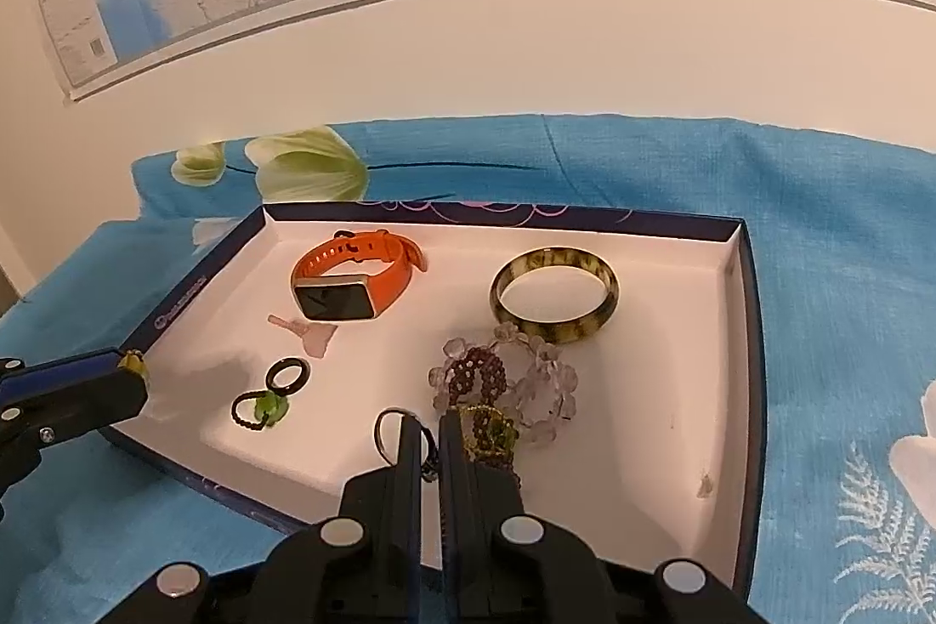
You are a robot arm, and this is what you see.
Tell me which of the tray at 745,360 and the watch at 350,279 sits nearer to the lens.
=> the tray
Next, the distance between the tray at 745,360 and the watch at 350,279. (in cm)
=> around 18.3 centimeters
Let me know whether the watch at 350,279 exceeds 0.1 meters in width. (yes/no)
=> no
